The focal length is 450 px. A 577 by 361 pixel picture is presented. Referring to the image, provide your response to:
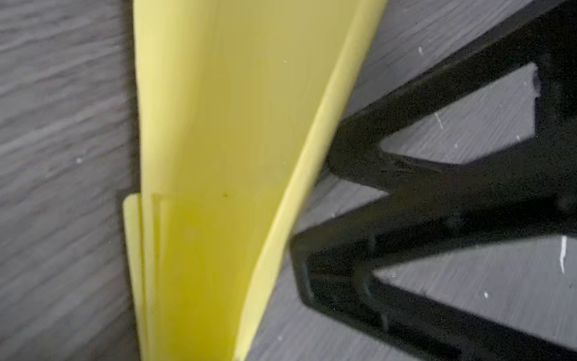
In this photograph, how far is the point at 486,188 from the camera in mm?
78

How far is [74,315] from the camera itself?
0.265 feet

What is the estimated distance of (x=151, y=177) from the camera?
0.09m

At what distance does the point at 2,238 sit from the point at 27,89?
0.03 metres

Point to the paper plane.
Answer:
(230,36)

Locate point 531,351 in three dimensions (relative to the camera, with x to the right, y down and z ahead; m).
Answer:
(0.042, 0.028, 0.090)

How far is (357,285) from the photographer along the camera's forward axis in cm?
9.7

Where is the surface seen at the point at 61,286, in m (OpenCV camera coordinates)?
(-0.042, 0.018, 0.079)

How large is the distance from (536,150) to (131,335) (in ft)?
0.26

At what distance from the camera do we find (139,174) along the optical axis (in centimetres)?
9.3

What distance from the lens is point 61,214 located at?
8.0 cm

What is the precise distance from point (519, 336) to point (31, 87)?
10.0cm

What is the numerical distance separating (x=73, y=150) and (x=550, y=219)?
0.08 metres

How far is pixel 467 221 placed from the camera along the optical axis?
0.277ft

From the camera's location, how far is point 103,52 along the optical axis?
89mm
